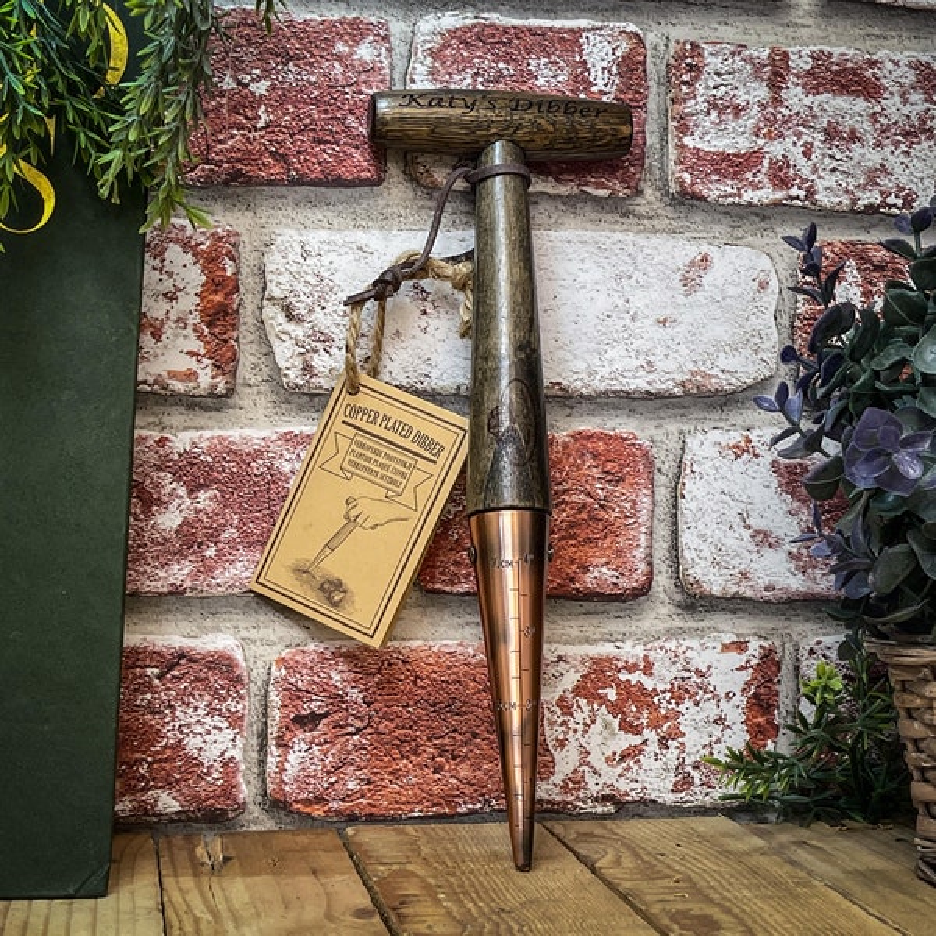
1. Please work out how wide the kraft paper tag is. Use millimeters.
53 mm.
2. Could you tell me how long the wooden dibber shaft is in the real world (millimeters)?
277 mm.
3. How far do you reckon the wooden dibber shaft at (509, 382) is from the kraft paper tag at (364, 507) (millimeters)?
75 mm.
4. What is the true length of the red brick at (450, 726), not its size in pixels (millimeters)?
188 mm.
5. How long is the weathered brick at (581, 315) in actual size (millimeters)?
194 mm.
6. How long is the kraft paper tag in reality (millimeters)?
90 mm.
